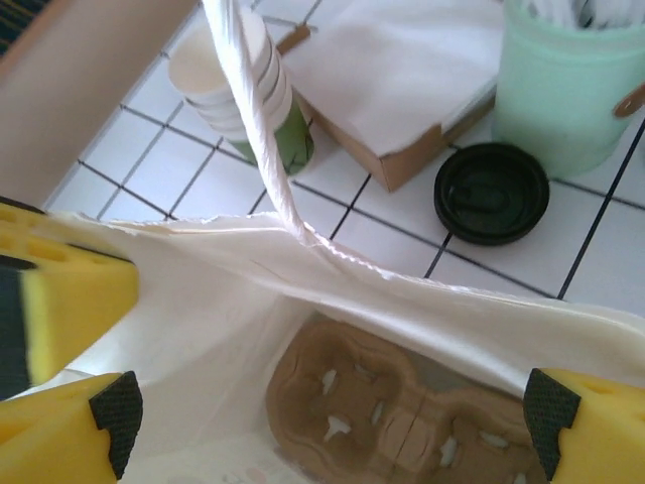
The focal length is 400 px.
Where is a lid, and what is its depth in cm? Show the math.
Location: (492, 192)
Opposite edges: (434, 194), (549, 194)
Apparent size = 549 − 434 = 115 px
Real size ≈ 8.9 cm
Depth = focal length × real size ÷ apparent size = 400 × 8.9 ÷ 115 = 31.0 cm
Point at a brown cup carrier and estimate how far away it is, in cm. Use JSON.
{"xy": [403, 413], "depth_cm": 27.4}
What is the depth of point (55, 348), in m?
0.107
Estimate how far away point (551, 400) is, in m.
0.083
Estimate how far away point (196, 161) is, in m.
0.490
